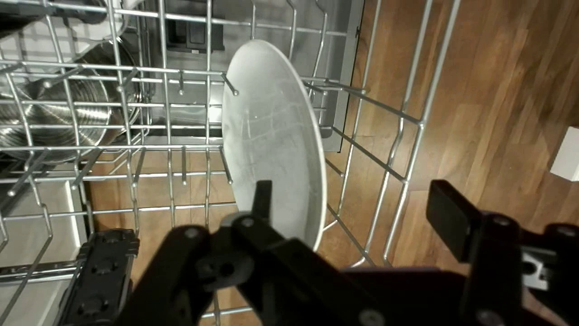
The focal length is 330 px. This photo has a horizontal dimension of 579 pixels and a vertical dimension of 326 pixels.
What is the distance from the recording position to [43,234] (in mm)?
699

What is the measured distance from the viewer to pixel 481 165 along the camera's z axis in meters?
1.31

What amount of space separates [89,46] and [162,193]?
0.76m

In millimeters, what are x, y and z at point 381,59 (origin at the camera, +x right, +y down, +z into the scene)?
(280, -328, 1038)

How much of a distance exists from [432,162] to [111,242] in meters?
1.14

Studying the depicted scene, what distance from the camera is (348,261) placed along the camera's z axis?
1330 millimetres

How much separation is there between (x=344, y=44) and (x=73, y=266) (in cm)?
65.6

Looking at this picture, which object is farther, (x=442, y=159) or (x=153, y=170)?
(x=442, y=159)

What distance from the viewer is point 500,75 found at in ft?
3.84

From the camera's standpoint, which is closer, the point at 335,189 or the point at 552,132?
the point at 335,189

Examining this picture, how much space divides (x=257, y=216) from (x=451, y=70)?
118.1cm

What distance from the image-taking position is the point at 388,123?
113.1 centimetres

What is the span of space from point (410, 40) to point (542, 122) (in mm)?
706

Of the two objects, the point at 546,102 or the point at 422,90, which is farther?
the point at 546,102

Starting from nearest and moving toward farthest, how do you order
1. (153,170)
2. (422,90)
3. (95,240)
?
(95,240), (153,170), (422,90)

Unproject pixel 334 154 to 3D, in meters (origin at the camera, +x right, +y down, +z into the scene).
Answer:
(0.147, -0.032, 1.131)

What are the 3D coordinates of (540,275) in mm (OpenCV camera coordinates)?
(85, 38, 114)

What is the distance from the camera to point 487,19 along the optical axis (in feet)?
3.53

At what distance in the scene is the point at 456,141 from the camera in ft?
4.04

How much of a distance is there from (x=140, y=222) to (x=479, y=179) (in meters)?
1.28

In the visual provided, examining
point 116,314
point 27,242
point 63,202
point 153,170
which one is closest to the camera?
point 116,314

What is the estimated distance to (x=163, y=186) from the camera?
1.03 meters

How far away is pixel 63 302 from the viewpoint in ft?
0.97
